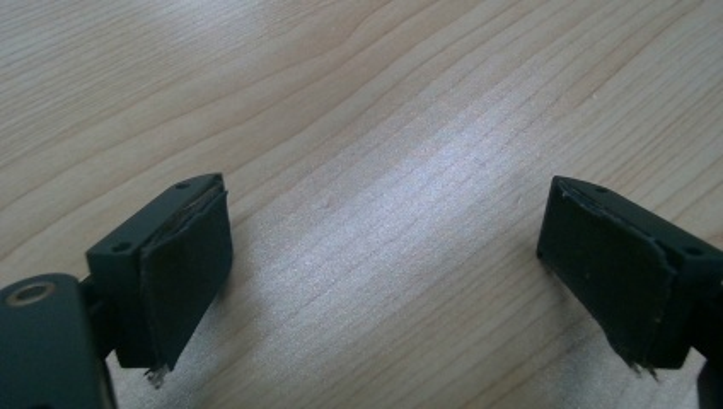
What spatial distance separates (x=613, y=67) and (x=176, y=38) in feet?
0.512

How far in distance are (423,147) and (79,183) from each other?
0.103 metres

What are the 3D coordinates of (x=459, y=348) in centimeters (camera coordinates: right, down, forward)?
(2.5, 3.6, 9.3)

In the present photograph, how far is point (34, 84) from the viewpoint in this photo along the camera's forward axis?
122mm

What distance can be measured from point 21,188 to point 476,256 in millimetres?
132

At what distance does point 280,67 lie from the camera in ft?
0.416

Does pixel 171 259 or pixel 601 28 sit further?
pixel 601 28

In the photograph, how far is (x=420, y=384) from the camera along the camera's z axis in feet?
0.294

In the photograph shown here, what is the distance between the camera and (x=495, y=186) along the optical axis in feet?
0.364

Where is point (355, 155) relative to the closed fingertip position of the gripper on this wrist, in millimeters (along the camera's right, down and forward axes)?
(-7, -10, 6)

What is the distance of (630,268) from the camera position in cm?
6.7

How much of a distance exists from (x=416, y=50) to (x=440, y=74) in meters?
0.013

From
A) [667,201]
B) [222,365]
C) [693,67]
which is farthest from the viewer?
[693,67]

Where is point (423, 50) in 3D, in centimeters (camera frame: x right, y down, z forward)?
(2.2, -5.5, 13.1)

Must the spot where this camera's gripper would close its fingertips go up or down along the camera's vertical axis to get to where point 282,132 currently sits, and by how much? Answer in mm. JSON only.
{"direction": "up", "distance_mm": 18}

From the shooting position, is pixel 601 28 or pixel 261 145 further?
pixel 601 28

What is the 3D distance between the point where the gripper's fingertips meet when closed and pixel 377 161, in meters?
0.010

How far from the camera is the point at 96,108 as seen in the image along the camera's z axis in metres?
0.119

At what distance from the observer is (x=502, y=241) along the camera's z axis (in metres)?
0.104

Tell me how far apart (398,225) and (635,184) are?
7.5cm

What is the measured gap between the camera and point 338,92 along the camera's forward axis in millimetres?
123

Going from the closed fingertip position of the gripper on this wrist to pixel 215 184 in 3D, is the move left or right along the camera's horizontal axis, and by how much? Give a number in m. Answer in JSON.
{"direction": "left", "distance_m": 0.038}

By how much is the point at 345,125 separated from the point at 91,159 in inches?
3.07

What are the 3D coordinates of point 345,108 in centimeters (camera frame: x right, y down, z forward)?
(-0.5, -3.2, 12.1)

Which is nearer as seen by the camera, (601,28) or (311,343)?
(311,343)

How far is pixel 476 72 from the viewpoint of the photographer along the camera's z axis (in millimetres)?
128

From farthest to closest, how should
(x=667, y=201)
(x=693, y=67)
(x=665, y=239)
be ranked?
(x=693, y=67)
(x=667, y=201)
(x=665, y=239)
